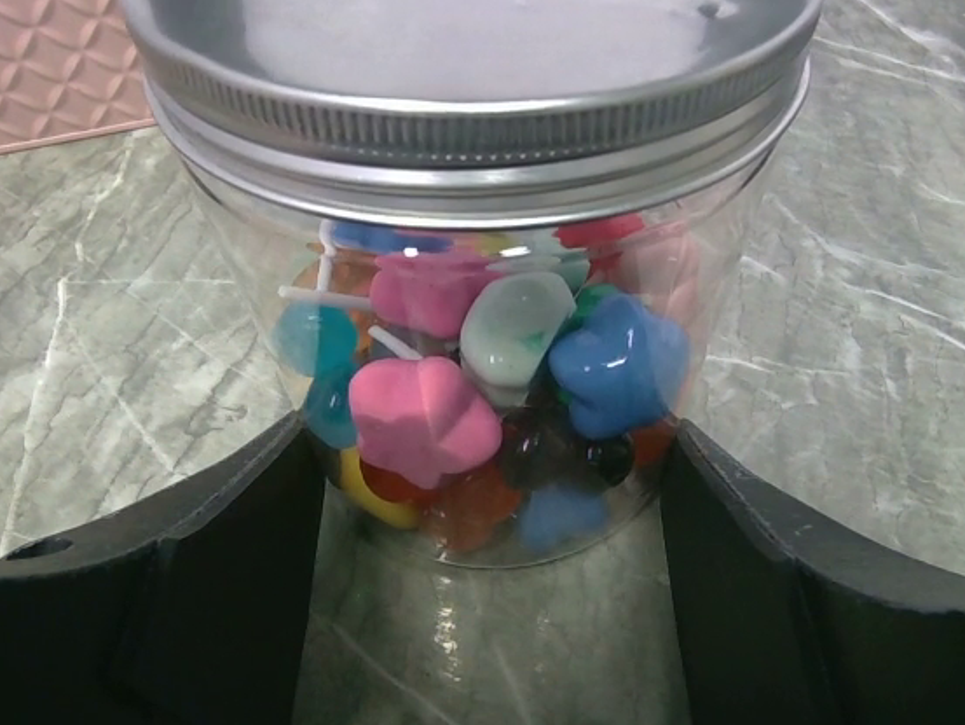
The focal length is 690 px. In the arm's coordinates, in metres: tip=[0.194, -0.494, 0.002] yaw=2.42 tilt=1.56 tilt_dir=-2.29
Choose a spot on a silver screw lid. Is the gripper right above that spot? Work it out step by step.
Silver screw lid: at (423, 77)
Spot straight below the gripper: (500, 435)
Gap right in the image ~ -0.004 m
Gap up in the image ~ -0.024 m (measured in the arm's xy plane; from this camera angle, the point appears above the landing spot)
Image right, in the arm's axes = (cos(yaw), sin(yaw)) = (cos(2.42), sin(2.42)) = (-0.751, 0.661)
Image up, in the arm's axes = (-sin(yaw), cos(yaw)) = (-0.661, -0.751)
Move = gap right * image right + gap up * image up = -0.004 * (-0.751, 0.661) + (-0.024) * (-0.661, -0.751) = (0.019, 0.015) m
Target = tip + move = (0.194, -0.494) + (0.019, 0.015) = (0.213, -0.479) m
Length of the move = sqrt(0.019**2 + 0.015**2) = 0.024 m
Lined up (within 0.02 m)? 0.024 >= 0.02, so no
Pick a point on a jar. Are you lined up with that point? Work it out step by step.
Jar: at (473, 152)
Spot straight below the gripper: (500, 435)
Gap right in the image ~ 0.000 m
Gap up in the image ~ -0.029 m (measured in the arm's xy plane; from this camera angle, the point appears above the landing spot)
Image right, in the arm's axes = (cos(yaw), sin(yaw)) = (cos(2.42), sin(2.42)) = (-0.751, 0.661)
Image up, in the arm's axes = (-sin(yaw), cos(yaw)) = (-0.661, -0.751)
Move = gap right * image right + gap up * image up = 0.000 * (-0.751, 0.661) + (-0.029) * (-0.661, -0.751) = (0.019, 0.022) m
Target = tip + move = (0.194, -0.494) + (0.019, 0.022) = (0.213, -0.472) m
Length of the move = sqrt(0.019**2 + 0.022**2) = 0.029 m
Lined up (within 0.02 m)? 0.029 >= 0.02, so no
